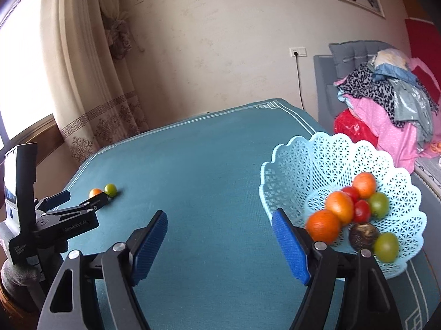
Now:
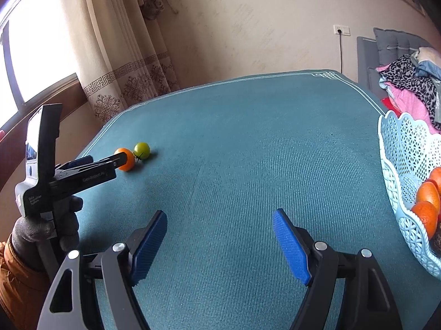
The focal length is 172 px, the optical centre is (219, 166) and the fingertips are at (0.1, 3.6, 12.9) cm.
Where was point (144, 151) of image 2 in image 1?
[112, 191]
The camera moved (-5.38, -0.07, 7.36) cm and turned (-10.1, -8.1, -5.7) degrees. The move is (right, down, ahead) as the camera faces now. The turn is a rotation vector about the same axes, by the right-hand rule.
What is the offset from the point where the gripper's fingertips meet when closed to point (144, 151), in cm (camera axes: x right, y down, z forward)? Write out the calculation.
In image 1: (112, 191)
Lens distortion: too large to triangulate
Depth ~ 26.3 cm
Right of the camera ~ -12.4 cm
Down from the camera ~ -2.4 cm
Offset = (right, down, depth) - fingertips = (-12.4, -2.4, 26.3) - (0.1, 3.6, 12.9) = (-12.5, -6.0, 13.4) cm
If I closed now, would that point be between the fingertips? no
